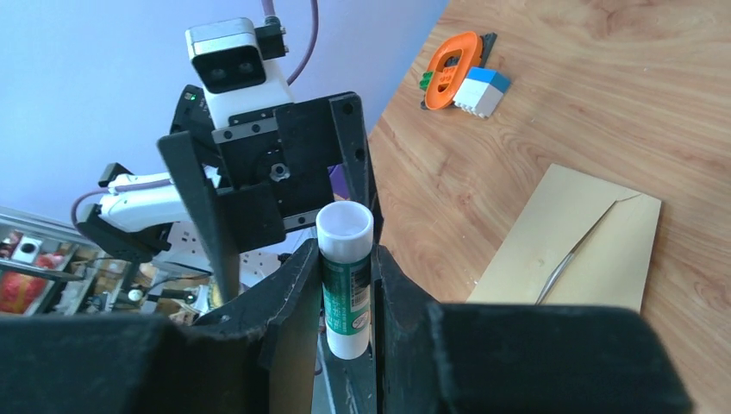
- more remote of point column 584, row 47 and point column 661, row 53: point column 584, row 47
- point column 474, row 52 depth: 23.1 inches
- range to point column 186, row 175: 9.4 inches
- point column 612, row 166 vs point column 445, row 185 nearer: point column 612, row 166
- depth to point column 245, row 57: 9.2 inches
